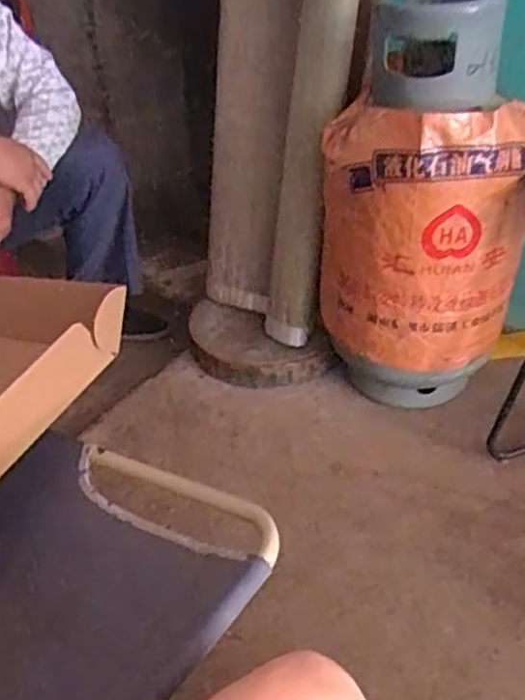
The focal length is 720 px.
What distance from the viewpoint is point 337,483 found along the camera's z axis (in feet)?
3.940

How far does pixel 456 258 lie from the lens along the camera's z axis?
112.2 cm

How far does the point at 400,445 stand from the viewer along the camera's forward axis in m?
1.255

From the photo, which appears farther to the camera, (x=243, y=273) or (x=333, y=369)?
(x=243, y=273)

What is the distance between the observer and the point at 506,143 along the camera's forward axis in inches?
41.50

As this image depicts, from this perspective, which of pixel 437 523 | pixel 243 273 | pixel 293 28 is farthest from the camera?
pixel 243 273

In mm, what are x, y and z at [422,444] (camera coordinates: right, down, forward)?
(278, 165, 1253)

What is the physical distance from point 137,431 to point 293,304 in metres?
0.389

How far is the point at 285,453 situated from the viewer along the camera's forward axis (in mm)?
1274

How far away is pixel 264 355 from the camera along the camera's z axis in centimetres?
143.8

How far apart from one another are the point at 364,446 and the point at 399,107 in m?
0.556

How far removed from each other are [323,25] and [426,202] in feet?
1.307

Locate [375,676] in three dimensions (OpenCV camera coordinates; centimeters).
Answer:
(15.1, 43.5, 94.7)

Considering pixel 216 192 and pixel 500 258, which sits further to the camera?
pixel 216 192

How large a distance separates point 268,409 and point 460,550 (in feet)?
1.488

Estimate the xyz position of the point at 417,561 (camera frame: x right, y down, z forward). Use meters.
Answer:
(0.231, 0.316, 1.067)

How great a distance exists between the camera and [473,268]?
1140mm

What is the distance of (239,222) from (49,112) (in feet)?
1.461

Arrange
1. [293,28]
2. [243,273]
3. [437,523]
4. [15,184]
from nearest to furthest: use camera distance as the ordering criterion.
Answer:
[437,523], [15,184], [293,28], [243,273]

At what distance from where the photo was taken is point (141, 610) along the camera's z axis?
638mm

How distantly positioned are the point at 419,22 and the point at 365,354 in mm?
533

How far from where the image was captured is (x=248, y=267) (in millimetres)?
1560
